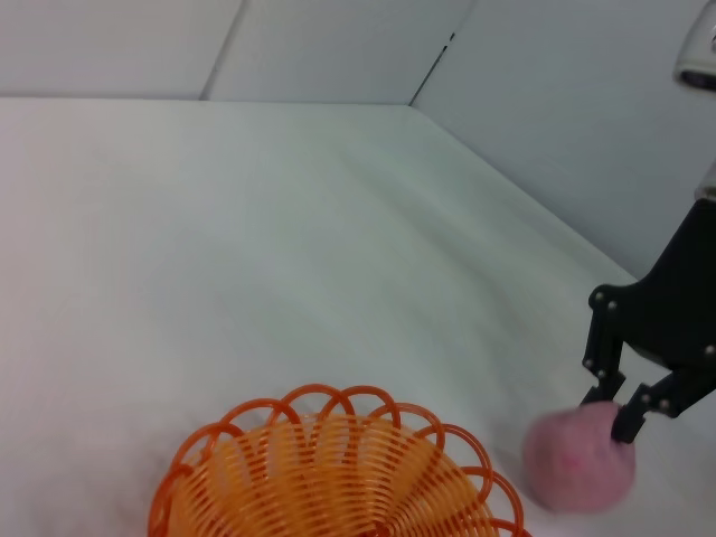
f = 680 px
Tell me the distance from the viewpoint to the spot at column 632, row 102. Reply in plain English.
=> 809 mm or so.
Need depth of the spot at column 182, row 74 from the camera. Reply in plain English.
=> Roughly 547 mm from the viewpoint.
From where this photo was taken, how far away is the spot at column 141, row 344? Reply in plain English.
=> The spot at column 141, row 344 sits about 332 mm away.
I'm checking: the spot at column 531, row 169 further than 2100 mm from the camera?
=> no
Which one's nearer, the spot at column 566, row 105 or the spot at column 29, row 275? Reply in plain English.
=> Closer: the spot at column 29, row 275
